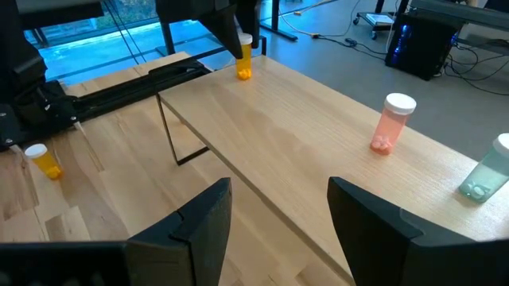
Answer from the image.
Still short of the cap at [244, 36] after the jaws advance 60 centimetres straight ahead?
no
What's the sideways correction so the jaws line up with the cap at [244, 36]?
Lining my fingers up with the cap at [244, 36] takes a sideways move of 3.4 centimetres left.
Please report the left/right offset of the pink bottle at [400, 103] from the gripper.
The off-center distance of the pink bottle at [400, 103] from the gripper centerline is 12.0 centimetres right.
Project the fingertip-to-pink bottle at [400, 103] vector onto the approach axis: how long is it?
For the fingertips to be even with the pink bottle at [400, 103], the arm must advance 14.1 centimetres.
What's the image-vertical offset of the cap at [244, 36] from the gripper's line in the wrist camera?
To line the gripper up with the cap at [244, 36] in its own frame, it must move 6.9 centimetres up.
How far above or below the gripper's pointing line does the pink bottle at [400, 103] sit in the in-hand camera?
The up/down move of the end effector in its own frame that lines it up with the pink bottle at [400, 103] is 0.6 centimetres up.
